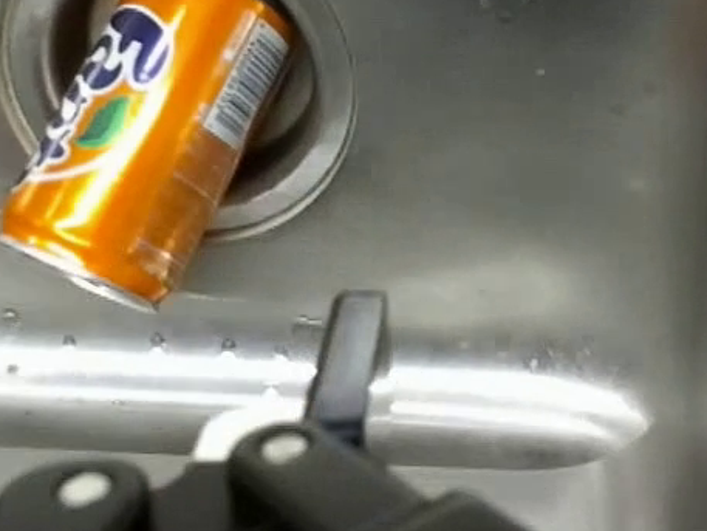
(1) From where this photo was taken, how far away is the spot at pixel (673, 45)?
Solution: roughly 31.6 centimetres
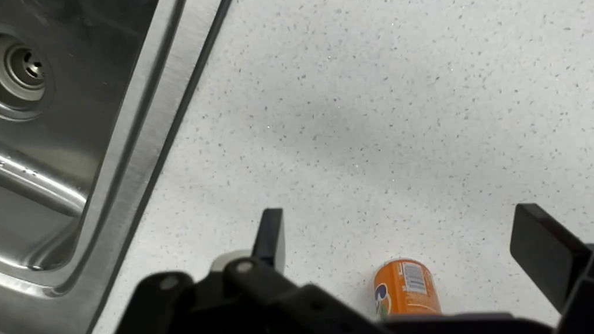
(2) From where this photo was taken, how far away is the can at pixel (408, 287)?
Solution: roughly 38.0 centimetres
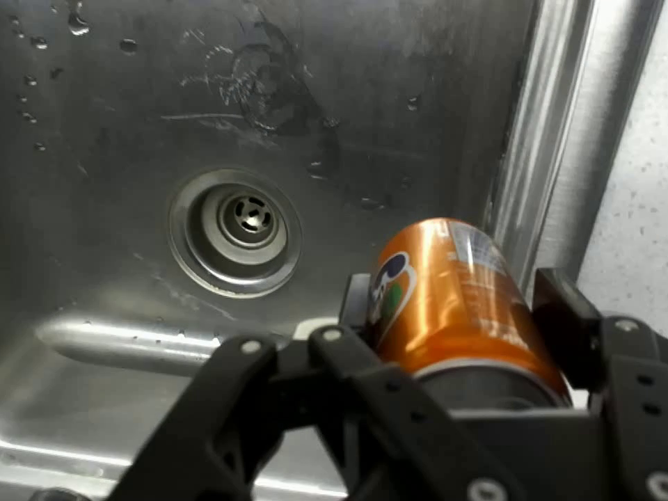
(3) From where this photo was taken, how far away is the spot at pixel (479, 450)?
Solution: roughly 7.7 centimetres
